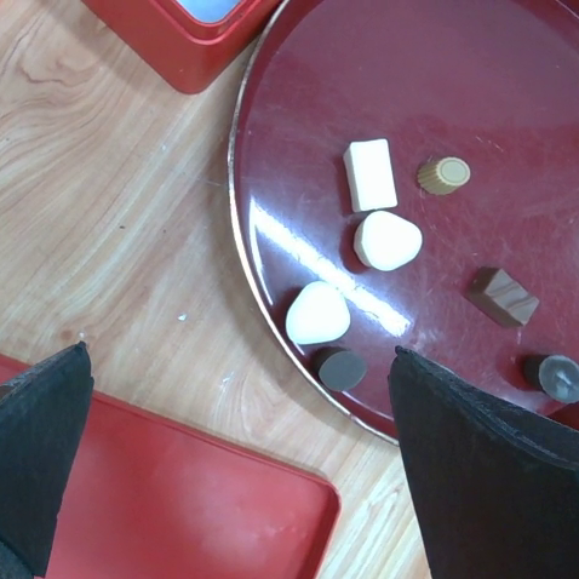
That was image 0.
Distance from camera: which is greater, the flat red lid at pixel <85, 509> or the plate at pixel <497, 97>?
the plate
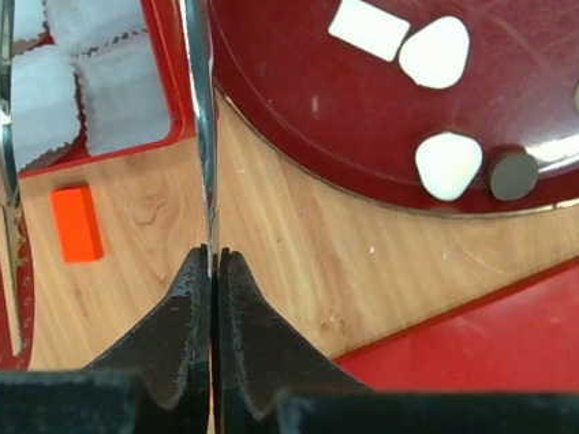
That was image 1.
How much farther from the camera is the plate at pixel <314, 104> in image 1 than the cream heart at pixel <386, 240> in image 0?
0.060 metres
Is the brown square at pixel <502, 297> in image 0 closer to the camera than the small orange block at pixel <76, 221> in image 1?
yes
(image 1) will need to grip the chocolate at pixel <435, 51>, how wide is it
0.034 metres
